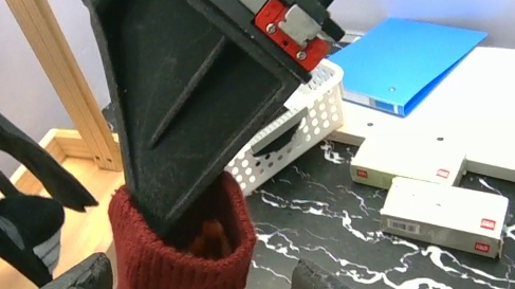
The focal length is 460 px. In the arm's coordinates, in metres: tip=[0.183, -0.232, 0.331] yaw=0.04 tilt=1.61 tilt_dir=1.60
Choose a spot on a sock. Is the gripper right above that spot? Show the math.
Sock: pixel (180, 286)
Spot straight below the gripper: (200, 263)
Error right in the image: about -0.007 m
Error up in the image: about -0.006 m
Image right, in the arm's axes = (cos(yaw), sin(yaw)) = (cos(0.04), sin(0.04)) = (0.999, 0.040)
Image up, in the arm's axes = (-sin(yaw), cos(yaw)) = (-0.040, 0.999)
Move = error right * image right + error up * image up = -0.007 * (0.999, 0.040) + (-0.006) * (-0.040, 0.999) = (-0.007, -0.006) m
Target = tip + move = (0.183, -0.232) + (-0.007, -0.006) = (0.176, -0.238) m
Length of the move = sqrt((-0.007)^2 + (-0.006)^2) = 0.009 m
Lined up (within 0.02 m)? 0.009 < 0.02, so yes
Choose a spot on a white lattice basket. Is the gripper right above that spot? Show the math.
White lattice basket: pixel (316, 97)
Spot straight below the gripper: (200, 263)
Error right in the image: about 0.077 m
Error up in the image: about 0.364 m
Image right, in the arm's axes = (cos(yaw), sin(yaw)) = (cos(0.04), sin(0.04)) = (0.999, 0.040)
Image up, in the arm's axes = (-sin(yaw), cos(yaw)) = (-0.040, 0.999)
Move = error right * image right + error up * image up = 0.077 * (0.999, 0.040) + 0.364 * (-0.040, 0.999) = (0.062, 0.367) m
Target = tip + move = (0.183, -0.232) + (0.062, 0.367) = (0.245, 0.135) m
Length of the move = sqrt(0.062^2 + 0.367^2) = 0.372 m
Lined up (within 0.02 m)? 0.372 >= 0.02, so no
